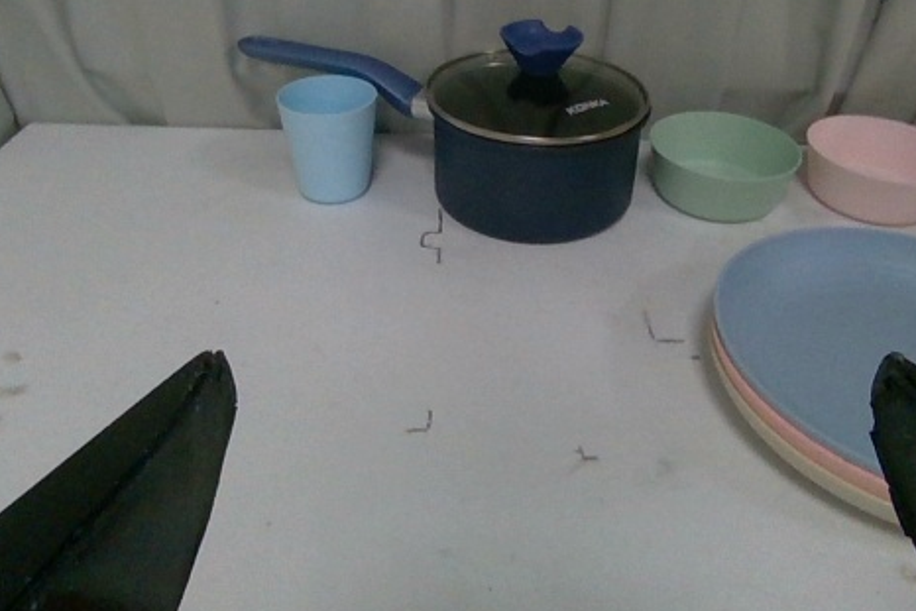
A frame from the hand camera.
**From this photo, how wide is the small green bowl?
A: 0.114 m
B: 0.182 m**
A: 0.114 m

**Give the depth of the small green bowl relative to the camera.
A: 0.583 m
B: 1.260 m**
A: 0.583 m

